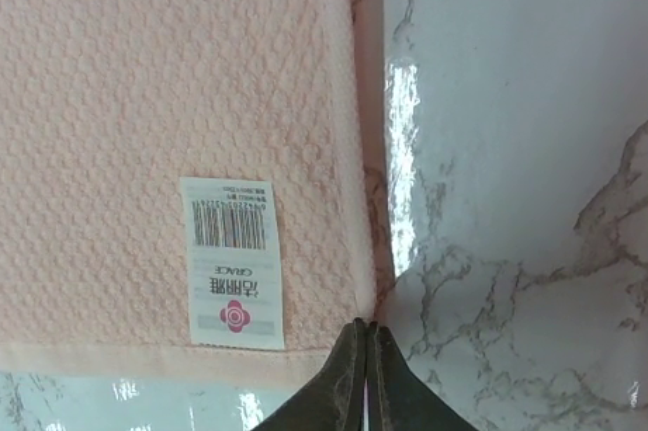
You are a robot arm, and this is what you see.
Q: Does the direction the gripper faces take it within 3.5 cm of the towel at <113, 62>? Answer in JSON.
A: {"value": false}
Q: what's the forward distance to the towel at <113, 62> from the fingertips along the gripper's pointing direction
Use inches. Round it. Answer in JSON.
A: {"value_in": 2}
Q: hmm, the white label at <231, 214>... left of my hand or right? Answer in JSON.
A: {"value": "left"}
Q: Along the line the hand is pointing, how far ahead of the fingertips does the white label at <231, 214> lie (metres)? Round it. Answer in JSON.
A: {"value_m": 0.03}
